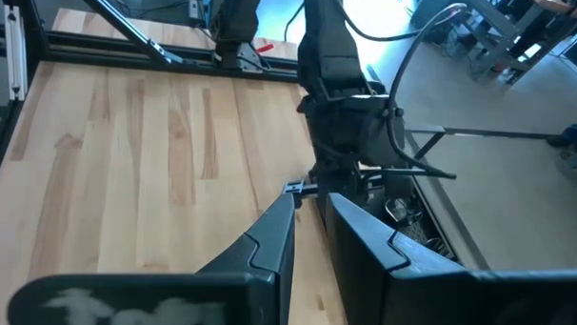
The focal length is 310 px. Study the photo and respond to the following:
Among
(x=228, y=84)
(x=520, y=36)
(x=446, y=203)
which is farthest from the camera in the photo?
(x=520, y=36)

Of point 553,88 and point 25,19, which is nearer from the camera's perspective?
point 25,19

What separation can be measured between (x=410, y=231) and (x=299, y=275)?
0.825 ft

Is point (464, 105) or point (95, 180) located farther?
point (464, 105)

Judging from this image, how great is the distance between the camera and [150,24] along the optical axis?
0.750 meters

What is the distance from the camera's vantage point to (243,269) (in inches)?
2.36

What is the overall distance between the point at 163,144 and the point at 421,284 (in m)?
0.568

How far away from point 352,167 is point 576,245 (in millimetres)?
2534

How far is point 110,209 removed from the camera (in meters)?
0.463

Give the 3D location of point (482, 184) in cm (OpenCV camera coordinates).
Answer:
(135.7, 15.3, 216.4)

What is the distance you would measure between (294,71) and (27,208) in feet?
1.978

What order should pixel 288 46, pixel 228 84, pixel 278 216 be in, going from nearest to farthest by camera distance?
1. pixel 278 216
2. pixel 228 84
3. pixel 288 46

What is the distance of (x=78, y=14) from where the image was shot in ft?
2.283

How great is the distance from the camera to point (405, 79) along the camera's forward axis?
107.87 inches

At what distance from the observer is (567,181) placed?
2504 millimetres

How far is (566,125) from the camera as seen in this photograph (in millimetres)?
3114

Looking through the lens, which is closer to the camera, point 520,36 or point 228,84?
point 228,84

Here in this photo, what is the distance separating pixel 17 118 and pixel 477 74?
3710 mm

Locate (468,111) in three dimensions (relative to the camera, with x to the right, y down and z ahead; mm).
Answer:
(1595, -454, 2720)

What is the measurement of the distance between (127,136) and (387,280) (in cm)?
57.7

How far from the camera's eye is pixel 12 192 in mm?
436

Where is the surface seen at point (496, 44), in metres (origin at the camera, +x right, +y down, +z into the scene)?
(2.117, -1.200, 3.108)

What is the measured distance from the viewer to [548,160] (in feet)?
8.589
